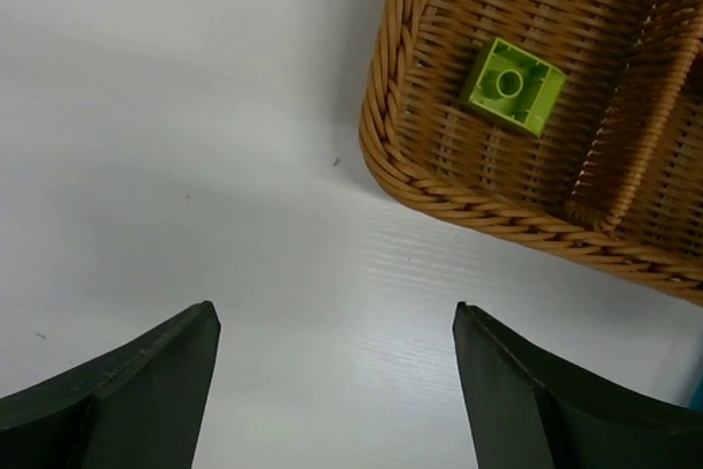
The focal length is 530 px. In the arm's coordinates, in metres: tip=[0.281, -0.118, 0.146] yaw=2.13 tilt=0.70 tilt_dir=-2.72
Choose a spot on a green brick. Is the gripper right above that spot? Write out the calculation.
Green brick: at (512, 86)
Going straight down, the gripper lands at: (315, 236)
Offset right in the image ≈ 0.096 m
Offset up in the image ≈ 0.076 m
Image right, in the arm's axes = (cos(yaw), sin(yaw)) = (cos(2.13), sin(2.13)) = (-0.531, 0.848)
Image up, in the arm's axes = (-sin(yaw), cos(yaw)) = (-0.848, -0.531)
Move = offset right × image right + offset up × image up = 0.096 × (-0.531, 0.848) + 0.076 × (-0.848, -0.531) = (-0.115, 0.041) m
Target = tip + move = (0.281, -0.118) + (-0.115, 0.041) = (0.166, -0.077) m
Distance to move = √((-0.115)² + 0.041²) = 0.122 m
Lined up (within 0.02 m)? 0.122 ≥ 0.02, so no
